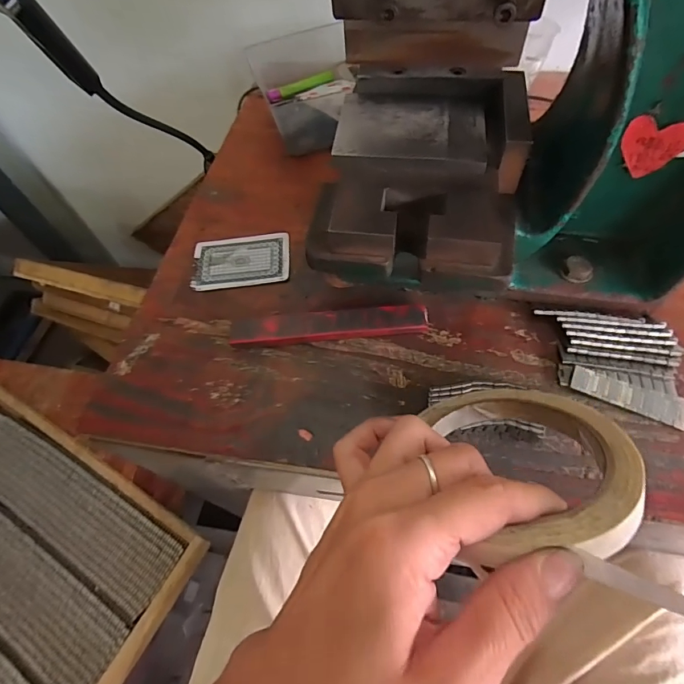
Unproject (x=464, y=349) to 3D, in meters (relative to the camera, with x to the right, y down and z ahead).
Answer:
(0.093, 0.004, 0.322)

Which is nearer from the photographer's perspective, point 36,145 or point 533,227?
point 533,227

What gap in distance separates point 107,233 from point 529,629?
105.3 centimetres

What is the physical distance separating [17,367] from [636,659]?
74.4cm

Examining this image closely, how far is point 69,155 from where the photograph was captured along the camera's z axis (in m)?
0.842

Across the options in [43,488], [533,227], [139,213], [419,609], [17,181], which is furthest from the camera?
[139,213]

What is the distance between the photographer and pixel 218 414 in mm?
310

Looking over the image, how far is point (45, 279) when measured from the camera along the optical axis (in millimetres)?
629

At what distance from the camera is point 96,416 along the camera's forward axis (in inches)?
12.64

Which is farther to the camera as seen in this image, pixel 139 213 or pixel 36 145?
pixel 139 213

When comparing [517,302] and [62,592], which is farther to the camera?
[62,592]

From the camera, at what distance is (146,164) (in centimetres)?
98.5

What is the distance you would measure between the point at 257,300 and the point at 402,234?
139 millimetres

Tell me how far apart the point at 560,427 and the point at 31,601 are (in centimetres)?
52.8

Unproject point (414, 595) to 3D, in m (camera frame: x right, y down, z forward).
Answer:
(0.022, 0.075, 0.133)

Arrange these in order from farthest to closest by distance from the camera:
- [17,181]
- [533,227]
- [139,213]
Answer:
[139,213] → [17,181] → [533,227]

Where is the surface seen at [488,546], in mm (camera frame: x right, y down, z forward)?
(51, 71, 152)

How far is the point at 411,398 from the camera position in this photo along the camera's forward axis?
308 millimetres

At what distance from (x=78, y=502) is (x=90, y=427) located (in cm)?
22.3

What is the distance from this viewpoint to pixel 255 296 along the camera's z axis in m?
0.358

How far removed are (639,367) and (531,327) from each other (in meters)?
0.075

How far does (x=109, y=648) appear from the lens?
0.425 metres

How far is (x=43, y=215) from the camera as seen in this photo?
32.18 inches
